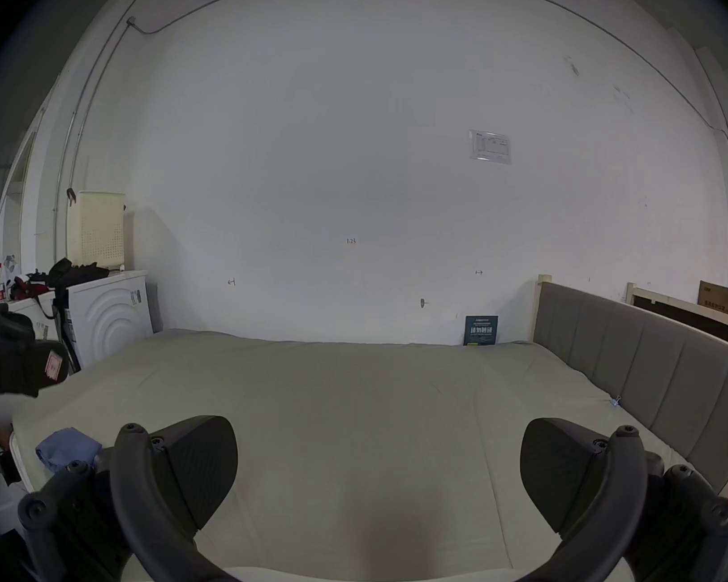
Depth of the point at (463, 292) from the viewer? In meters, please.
1.170 meters or so.
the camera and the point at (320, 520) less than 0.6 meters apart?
Yes.
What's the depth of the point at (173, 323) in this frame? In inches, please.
That's 52.4 inches.
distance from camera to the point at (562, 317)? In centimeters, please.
Around 83.7 centimeters.
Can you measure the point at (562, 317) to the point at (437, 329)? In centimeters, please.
My estimate is 59.7 centimeters.
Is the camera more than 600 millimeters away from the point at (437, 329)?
Yes.
